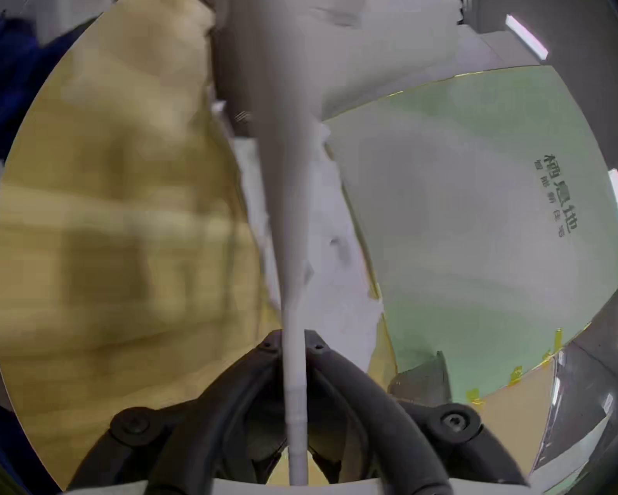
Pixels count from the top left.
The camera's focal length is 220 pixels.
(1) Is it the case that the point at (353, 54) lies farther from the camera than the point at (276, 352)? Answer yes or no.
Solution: Yes.
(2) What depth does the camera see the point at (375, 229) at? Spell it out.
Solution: Six hundred seventy-four millimetres.
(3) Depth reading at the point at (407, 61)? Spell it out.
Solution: Five hundred fifty-four millimetres.
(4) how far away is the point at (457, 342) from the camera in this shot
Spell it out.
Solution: Five hundred seventy-one millimetres.
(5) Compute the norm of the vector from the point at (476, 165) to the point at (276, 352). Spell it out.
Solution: Eight hundred eight millimetres.
